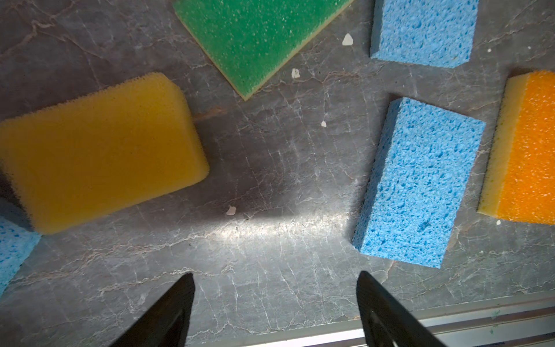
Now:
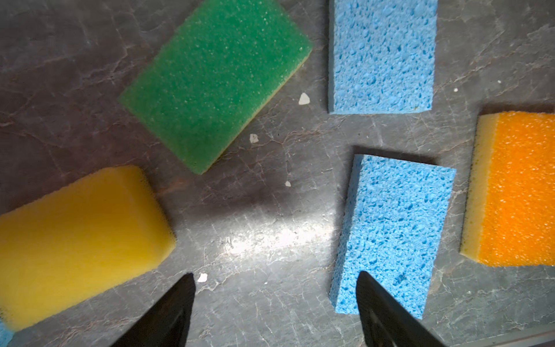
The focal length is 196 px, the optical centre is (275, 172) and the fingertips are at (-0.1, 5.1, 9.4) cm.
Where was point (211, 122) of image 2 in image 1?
[263, 42]
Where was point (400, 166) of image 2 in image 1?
[436, 112]
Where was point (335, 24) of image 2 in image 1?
out of view
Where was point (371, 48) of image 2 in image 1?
out of view
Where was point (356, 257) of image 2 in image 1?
[386, 199]
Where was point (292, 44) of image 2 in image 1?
out of view
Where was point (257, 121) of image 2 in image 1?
[300, 57]
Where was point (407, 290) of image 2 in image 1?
[429, 237]
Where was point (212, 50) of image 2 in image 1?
out of view
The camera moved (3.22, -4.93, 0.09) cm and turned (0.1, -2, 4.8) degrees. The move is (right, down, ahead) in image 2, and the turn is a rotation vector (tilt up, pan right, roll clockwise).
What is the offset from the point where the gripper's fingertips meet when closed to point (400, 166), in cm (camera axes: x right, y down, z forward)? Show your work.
In image 1: (436, 112)
Lens distortion: small
With the camera's turn undone = (436, 112) rotated by (-0.1, 2, -4.8) degrees = (442, 97)
Parallax in y = 97 − 166 = -69 px
Pixels from centre = 97 − 172 = -75 px
Depth = (focal length × move down − pixels from centre × move ahead) ÷ parallax = (196 × (-4.93) − (-75) × 0.09) ÷ (-69) = (-966.28 − (-6.75)) ÷ (-69) = -959.53 ÷ (-69) = 13.9 cm
Right of the camera = (x − centre x) × depth ÷ focal length = (400 − 275) × 13.9 ÷ 196 = 8.9 cm
Down from the camera = (y − centre y) × depth ÷ focal length = (166 − 172) × 13.9 ÷ 196 = -0.4 cm
Offset = (right, down, depth) − fingertips = (8.9, -0.4, 13.9) − (-0.1, 5.1, 9.4) = (9.0, -5.5, 4.5) cm
Would the fingertips close on that exact spot? no
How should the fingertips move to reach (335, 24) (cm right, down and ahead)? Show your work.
In image 1: out of view, so can't triangulate
Depth by eye ≈ 13.4 cm
Right of the camera ≈ 4.1 cm
Down from the camera ≈ -9.5 cm
Offset = (right, down, depth) − fingertips = (4.1, -9.5, 13.4) − (-0.1, 5.1, 9.4) = (4.2, -14.6, 4.0) cm
Would the fingertips close on that exact spot? no
